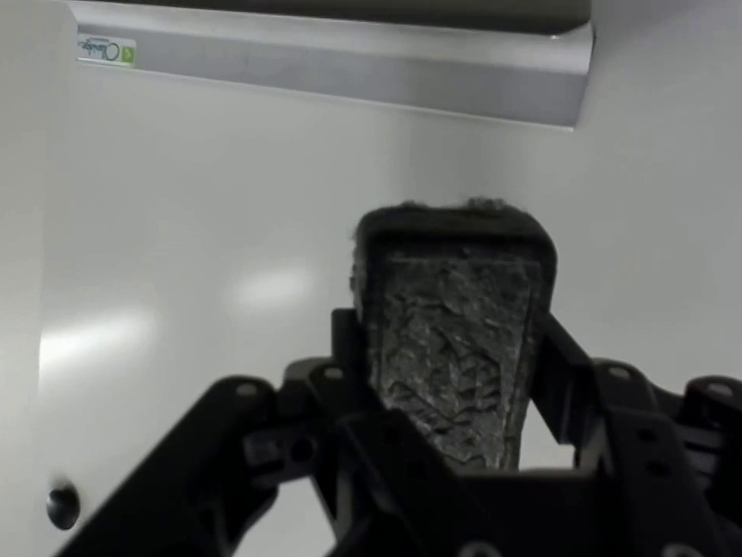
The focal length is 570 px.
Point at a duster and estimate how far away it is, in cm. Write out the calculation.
Location: (454, 309)
Endpoints: (359, 322), (538, 341)
Size in the image = sqrt((538 - 359)^2 + (341 - 322)^2) = 180 px
True size: about 4.5 cm
Distance = focal length * true size / size in the image = 570 * 4.5 / 180 = 14.2 cm
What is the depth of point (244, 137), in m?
0.315
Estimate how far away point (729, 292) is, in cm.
22.4
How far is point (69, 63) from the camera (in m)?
0.371
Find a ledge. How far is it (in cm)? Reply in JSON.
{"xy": [331, 66], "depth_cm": 28.6}
